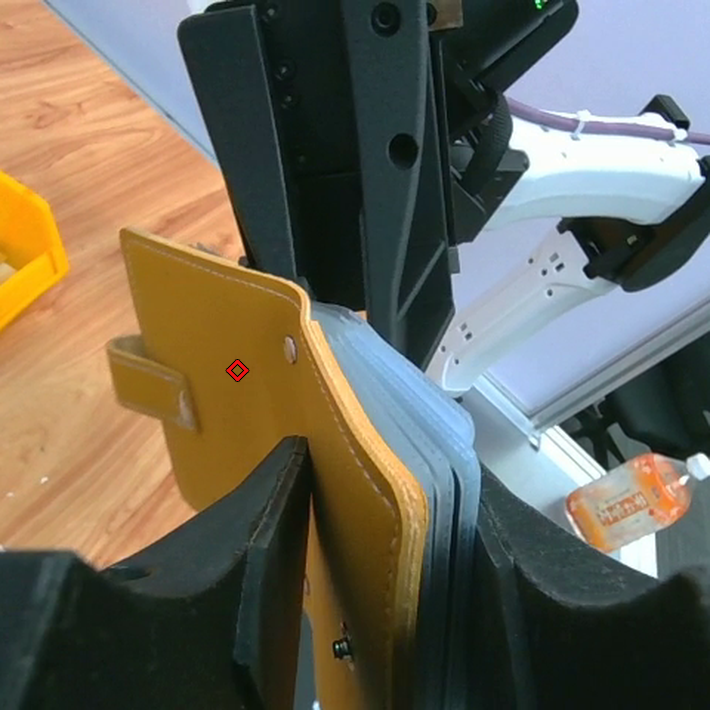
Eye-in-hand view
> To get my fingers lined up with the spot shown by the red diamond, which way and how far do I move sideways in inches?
Left: 1.5 inches
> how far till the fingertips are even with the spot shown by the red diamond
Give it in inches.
Approximately 0.8 inches
